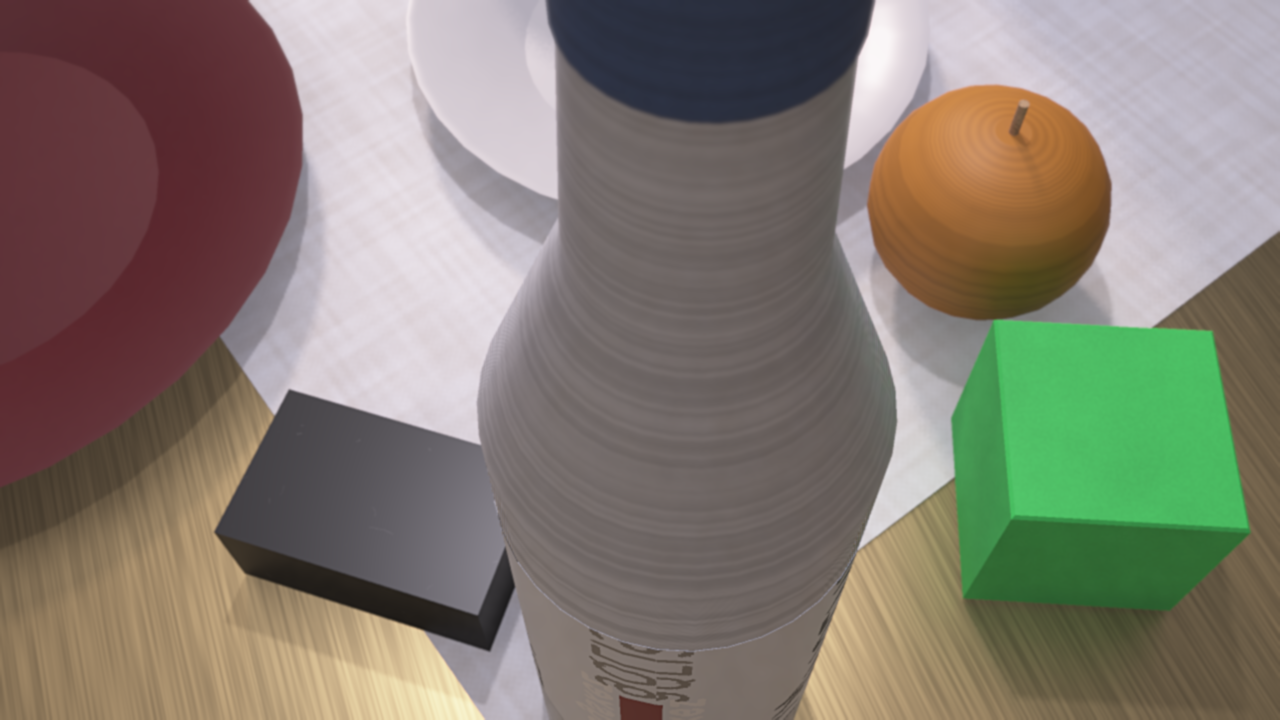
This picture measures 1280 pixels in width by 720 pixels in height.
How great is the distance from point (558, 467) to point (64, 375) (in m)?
0.220

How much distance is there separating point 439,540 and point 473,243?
4.13 inches

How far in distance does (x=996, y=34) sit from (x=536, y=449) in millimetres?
296

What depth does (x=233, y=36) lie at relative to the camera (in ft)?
1.268

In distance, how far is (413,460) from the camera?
0.994 feet

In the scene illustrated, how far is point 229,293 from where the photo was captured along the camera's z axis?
33.8 centimetres

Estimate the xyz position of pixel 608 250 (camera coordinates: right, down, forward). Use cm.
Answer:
(-0.3, -1.1, 13.2)

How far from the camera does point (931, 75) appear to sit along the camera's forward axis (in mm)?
398

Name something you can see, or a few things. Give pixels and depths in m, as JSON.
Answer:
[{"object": "block", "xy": [1094, 466], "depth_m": 0.276}]

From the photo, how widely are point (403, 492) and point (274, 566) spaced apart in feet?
0.118

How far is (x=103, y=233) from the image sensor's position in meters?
0.364

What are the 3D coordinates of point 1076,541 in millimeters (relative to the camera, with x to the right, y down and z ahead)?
(94, 39, 278)

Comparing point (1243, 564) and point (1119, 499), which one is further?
point (1243, 564)

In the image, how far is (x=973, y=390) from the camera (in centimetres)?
31.2

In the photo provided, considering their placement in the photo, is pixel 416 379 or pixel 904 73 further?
pixel 904 73

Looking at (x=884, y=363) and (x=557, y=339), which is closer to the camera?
(x=557, y=339)

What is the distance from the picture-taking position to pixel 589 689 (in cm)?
22.1

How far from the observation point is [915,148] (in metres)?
0.321
